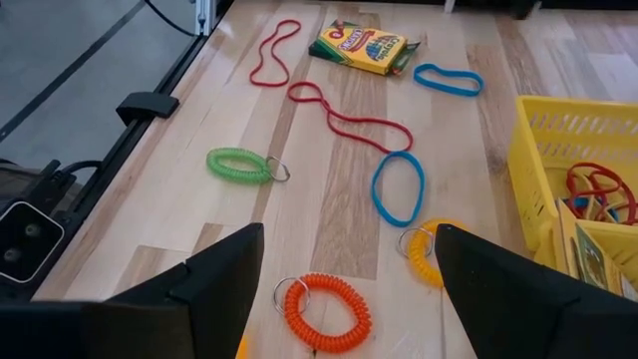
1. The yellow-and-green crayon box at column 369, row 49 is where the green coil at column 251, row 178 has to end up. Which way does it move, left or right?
Right
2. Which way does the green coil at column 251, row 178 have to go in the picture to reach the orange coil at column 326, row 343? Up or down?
Down
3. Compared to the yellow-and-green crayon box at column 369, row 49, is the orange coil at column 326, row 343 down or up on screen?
Down
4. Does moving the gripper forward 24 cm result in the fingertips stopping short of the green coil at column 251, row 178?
No
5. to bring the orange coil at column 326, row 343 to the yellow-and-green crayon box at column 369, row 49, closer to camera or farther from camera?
Farther
